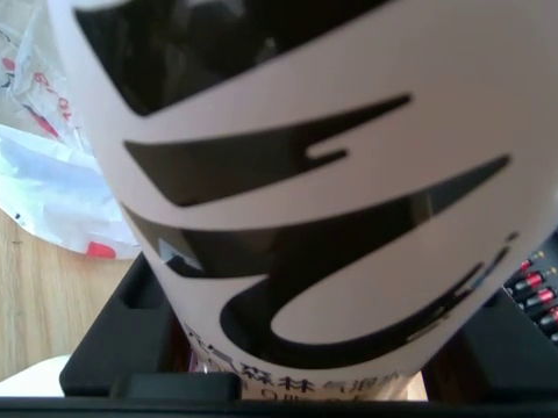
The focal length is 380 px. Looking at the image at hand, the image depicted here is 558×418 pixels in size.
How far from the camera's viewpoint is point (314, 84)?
0.038 m

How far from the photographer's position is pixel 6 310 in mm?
166

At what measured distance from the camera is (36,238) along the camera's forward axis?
20.2cm

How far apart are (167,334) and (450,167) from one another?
62 millimetres

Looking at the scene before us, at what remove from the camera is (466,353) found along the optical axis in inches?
2.91

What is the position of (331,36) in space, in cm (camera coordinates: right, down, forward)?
(0.5, -1.7, 3.6)

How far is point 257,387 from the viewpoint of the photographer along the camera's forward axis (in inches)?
2.93

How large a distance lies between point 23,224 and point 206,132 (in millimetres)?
196

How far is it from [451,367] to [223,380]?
0.155ft

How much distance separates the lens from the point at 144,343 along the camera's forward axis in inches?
2.90

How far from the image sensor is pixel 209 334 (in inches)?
2.71

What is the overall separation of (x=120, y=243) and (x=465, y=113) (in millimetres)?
234

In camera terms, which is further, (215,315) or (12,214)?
(12,214)

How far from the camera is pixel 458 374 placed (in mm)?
76

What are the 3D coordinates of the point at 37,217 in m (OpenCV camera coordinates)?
(-0.127, 0.005, 0.194)

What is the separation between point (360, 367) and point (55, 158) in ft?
0.657

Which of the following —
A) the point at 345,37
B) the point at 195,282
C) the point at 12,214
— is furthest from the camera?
the point at 12,214

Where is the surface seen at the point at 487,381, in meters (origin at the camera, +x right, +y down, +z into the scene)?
(0.037, 0.031, 0.067)

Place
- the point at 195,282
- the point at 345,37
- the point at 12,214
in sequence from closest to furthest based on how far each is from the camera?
1. the point at 345,37
2. the point at 195,282
3. the point at 12,214

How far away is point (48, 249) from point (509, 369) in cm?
21.6

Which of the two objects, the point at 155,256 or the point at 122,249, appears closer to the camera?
the point at 155,256

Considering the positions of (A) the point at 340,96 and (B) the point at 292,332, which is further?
(B) the point at 292,332

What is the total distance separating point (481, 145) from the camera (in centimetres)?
4.2
